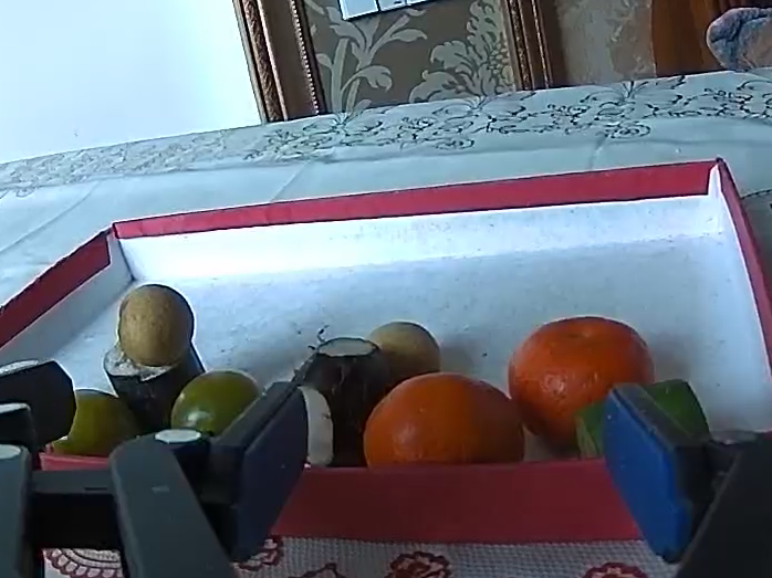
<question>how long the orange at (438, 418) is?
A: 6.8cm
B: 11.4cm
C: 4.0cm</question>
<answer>C</answer>
